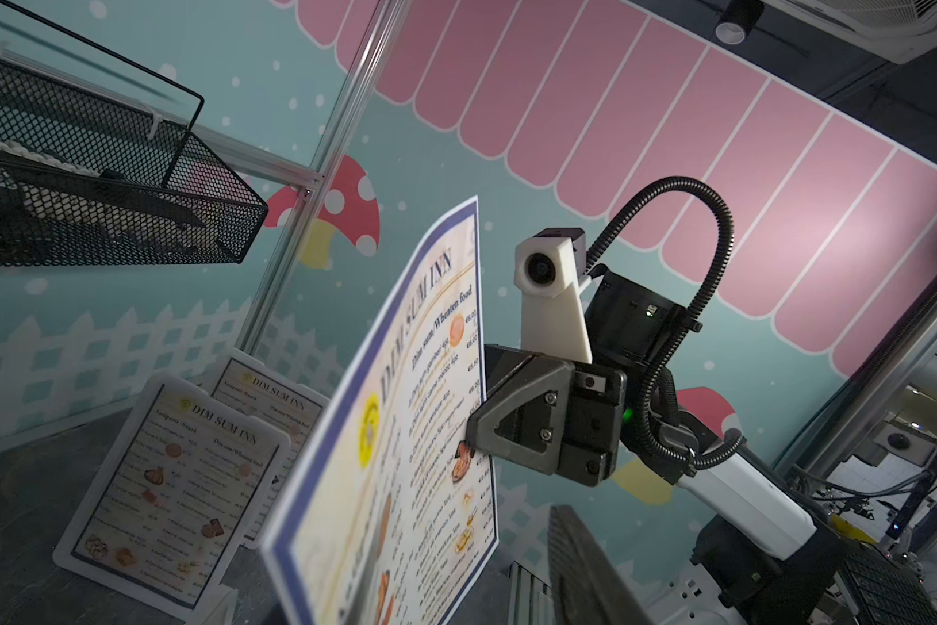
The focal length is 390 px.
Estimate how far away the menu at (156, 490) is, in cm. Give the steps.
Physical size ≈ 16.8 cm
Endpoints: (104, 461), (242, 537)
Size in pixels = √((242 - 104)² + (537 - 461)²) = 158 px
Distance from the camera = focal length · physical size / size in pixels = 390 · 16.8 / 158 = 41.5 cm
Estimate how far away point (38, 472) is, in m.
0.482
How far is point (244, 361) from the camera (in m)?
0.535
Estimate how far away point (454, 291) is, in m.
0.139
